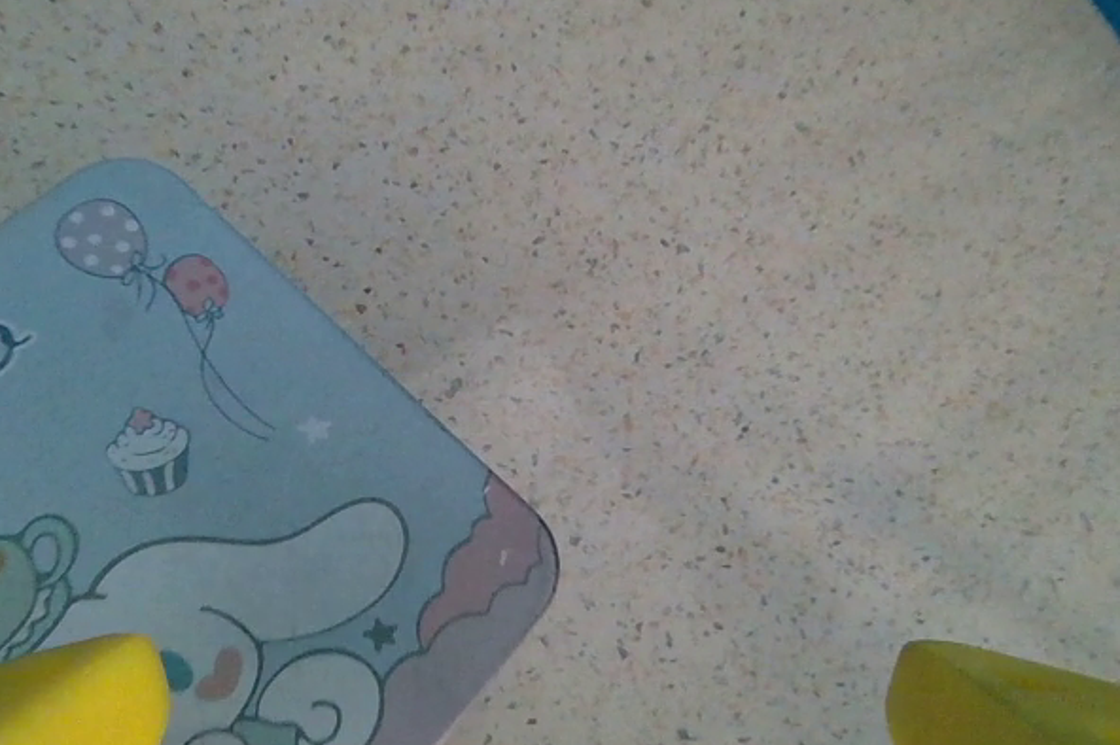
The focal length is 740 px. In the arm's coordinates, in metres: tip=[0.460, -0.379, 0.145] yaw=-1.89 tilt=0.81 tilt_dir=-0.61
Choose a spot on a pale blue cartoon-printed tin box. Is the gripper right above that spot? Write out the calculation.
Pale blue cartoon-printed tin box: at (159, 452)
Going straight down, the gripper lands at: (448, 658)
Error right in the picture ≈ -0.056 m
Error up in the picture ≈ 0.036 m
Picture right, in the arm's axes = (cos(yaw), sin(yaw)) = (cos(-1.89), sin(-1.89)) = (-0.314, -0.949)
Picture up, in the arm's axes = (-sin(yaw), cos(yaw)) = (0.949, -0.314)
Move = error right × picture right + error up × picture up = -0.056 × (-0.314, -0.949) + 0.036 × (0.949, -0.314) = (0.052, 0.042) m
New position = tip + move = (0.460, -0.379) + (0.052, 0.042) = (0.512, -0.337) m
Distance to move = √(0.052² + 0.042²) = 0.067 m
Lined up (within 0.02 m)? 0.067 ≥ 0.02, so no
